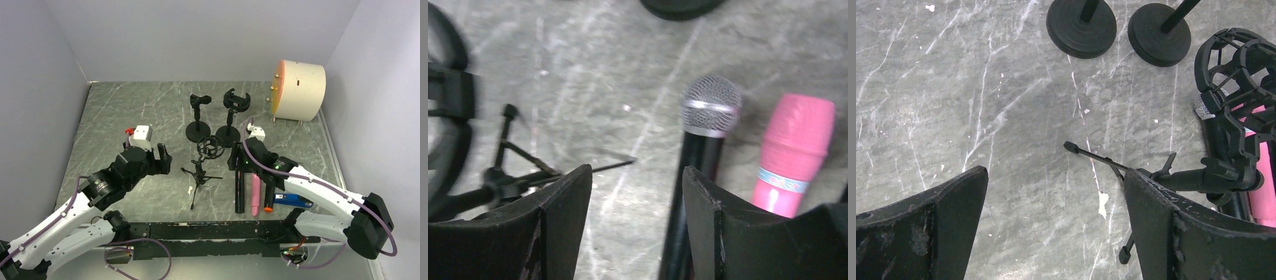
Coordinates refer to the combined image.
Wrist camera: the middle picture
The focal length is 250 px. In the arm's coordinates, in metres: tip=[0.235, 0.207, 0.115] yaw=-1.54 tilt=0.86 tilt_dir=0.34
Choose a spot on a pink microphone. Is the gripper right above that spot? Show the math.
Pink microphone: at (797, 146)
Going straight down, the gripper lands at: (679, 151)
Error right in the image ≈ 0.095 m
Error up in the image ≈ 0.011 m
Image right, in the arm's axes = (cos(yaw), sin(yaw)) = (cos(-1.54), sin(-1.54)) = (0.031, -1.000)
Image up, in the arm's axes = (-sin(yaw), cos(yaw)) = (1.000, 0.031)
Move = error right * image right + error up * image up = 0.095 * (0.031, -1.000) + 0.011 * (1.000, 0.031) = (0.014, -0.095) m
New position = tip + move = (0.235, 0.207) + (0.014, -0.095) = (0.249, 0.112) m
Distance to move = sqrt(0.014^2 + (-0.095)^2) = 0.096 m
Lined up (within 0.02 m)? 0.096 >= 0.02, so no
